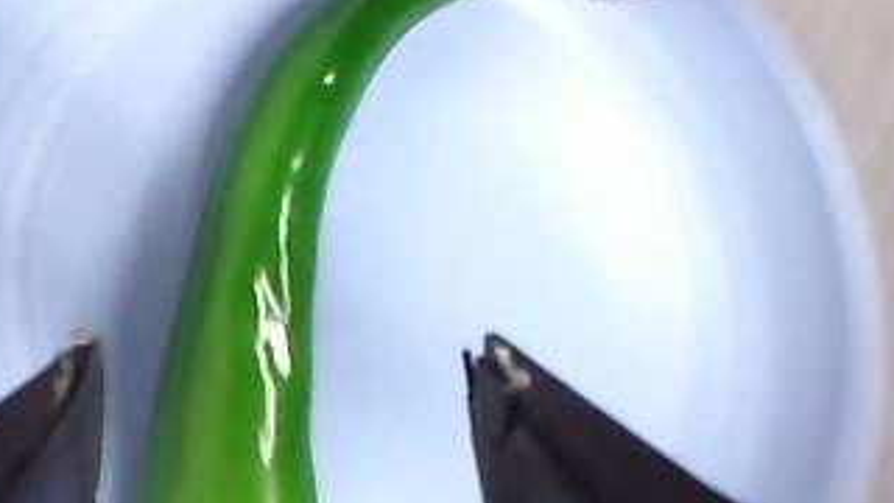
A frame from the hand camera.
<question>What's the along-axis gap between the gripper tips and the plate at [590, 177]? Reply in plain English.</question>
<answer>The gripper's remaining advance to be level with the plate at [590, 177] is 210 mm.</answer>
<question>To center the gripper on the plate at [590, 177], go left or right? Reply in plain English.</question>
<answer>For alignment with the plate at [590, 177], the direction of travel is right.</answer>
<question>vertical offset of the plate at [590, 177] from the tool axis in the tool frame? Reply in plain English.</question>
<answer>The up/down move of the end effector in its own frame that lines it up with the plate at [590, 177] is 65 mm down.</answer>
